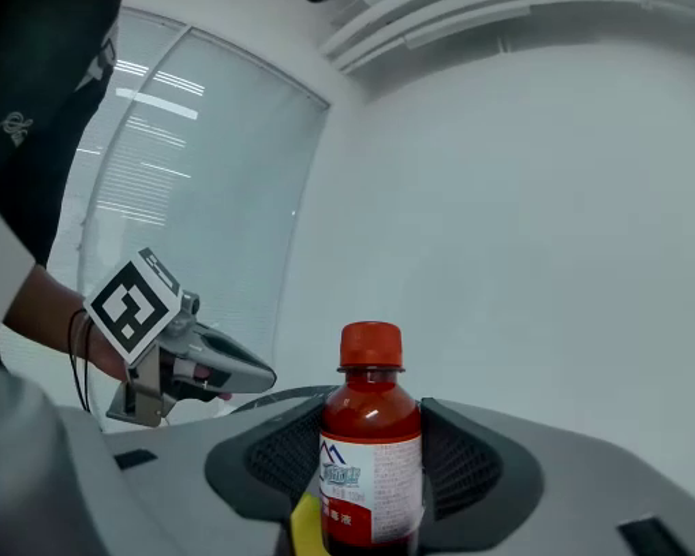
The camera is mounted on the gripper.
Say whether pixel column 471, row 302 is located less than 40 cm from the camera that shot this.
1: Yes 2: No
2: No
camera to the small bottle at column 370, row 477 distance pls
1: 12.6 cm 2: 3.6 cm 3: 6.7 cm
3: 6.7 cm
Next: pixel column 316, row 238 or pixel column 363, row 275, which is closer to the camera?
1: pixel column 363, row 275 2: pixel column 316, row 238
1: pixel column 363, row 275
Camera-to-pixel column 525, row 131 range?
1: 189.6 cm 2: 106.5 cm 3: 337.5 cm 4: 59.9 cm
4: 59.9 cm
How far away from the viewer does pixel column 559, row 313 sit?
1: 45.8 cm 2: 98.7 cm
1: 45.8 cm
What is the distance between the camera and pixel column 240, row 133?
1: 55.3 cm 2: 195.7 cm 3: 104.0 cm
3: 104.0 cm
